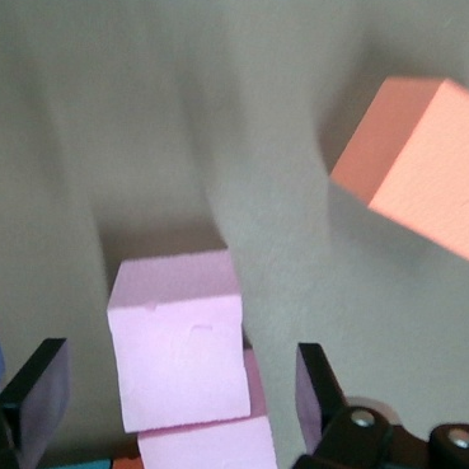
How far does the hand need to go straight ahead to be even with the end pink block at column 177, row 351?
Estimated 4cm.
